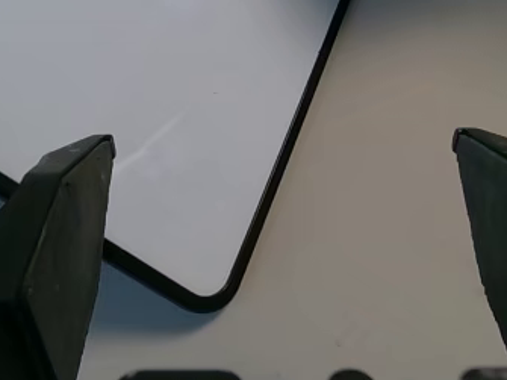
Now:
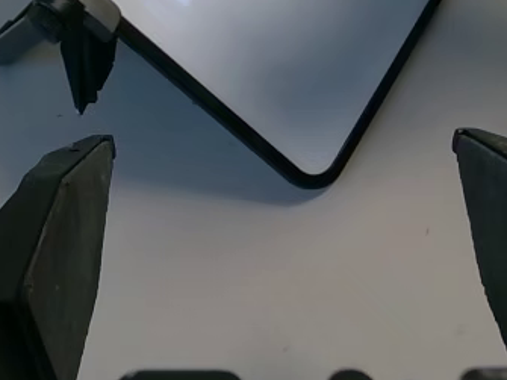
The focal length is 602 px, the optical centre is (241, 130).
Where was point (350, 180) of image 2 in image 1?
[247, 294]
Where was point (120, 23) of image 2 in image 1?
out of view
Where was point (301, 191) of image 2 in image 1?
[195, 316]
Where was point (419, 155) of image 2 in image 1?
[319, 255]
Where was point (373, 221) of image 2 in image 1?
[278, 341]
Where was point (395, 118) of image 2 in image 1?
[289, 214]
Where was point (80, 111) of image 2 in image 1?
out of view
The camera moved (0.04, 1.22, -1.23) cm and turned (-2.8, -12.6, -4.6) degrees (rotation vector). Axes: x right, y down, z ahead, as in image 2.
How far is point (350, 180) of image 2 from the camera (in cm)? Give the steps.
Same point in image 1: (247, 294)
Lens distortion: small
With the camera's turn undone = (247, 294) rotated by (2.8, 12.6, 4.6) degrees = (368, 272)
Shift in y = 272 − 180 = 92 px
Pixels from centre = 272 − 130 = 142 px
Depth = (focal length × move down − pixels from centre × move ahead) ÷ shift = (602 × 1.22 − 142 × (-1.23)) ÷ 92 = (734.44 − (-174.66)) ÷ 92 = 909.1 ÷ 92 = 9.9 cm
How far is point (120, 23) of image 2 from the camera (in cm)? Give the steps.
Same point in image 1: out of view, so can't triangulate
Depth ≈ 8.2 cm
